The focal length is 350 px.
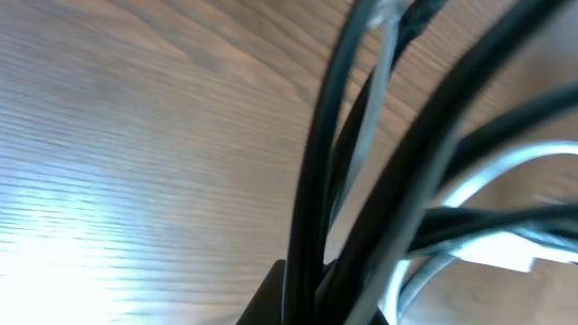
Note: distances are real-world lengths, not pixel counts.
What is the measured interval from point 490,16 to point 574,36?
0.764 ft

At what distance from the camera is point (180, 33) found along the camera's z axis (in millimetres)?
208

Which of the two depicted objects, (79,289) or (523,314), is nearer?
(79,289)

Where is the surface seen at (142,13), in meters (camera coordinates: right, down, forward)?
(-0.081, -0.083, 0.195)

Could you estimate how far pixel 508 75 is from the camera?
409mm

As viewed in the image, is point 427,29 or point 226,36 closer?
point 226,36

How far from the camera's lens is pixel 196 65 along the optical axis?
219 mm

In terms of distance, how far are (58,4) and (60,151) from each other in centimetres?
7.6

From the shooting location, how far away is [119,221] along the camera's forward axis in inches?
8.90

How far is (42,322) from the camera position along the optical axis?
0.728ft

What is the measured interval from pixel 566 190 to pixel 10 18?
848 mm

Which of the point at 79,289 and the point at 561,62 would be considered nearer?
the point at 79,289

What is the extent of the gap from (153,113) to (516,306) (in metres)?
0.820

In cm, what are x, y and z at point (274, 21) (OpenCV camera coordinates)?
(-1.0, -9.6, 23.6)

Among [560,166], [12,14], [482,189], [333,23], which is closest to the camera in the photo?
[12,14]

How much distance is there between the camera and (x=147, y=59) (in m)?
0.204

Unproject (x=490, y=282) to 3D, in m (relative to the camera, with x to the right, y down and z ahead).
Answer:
(0.354, 0.212, 0.584)

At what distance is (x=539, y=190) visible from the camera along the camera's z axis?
0.574 meters

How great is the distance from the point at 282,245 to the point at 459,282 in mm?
359

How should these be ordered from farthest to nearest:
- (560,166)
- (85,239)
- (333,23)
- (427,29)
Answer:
(560,166) > (427,29) > (333,23) > (85,239)

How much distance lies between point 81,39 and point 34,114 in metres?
0.046

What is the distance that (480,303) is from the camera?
589 millimetres

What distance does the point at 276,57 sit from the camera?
244mm
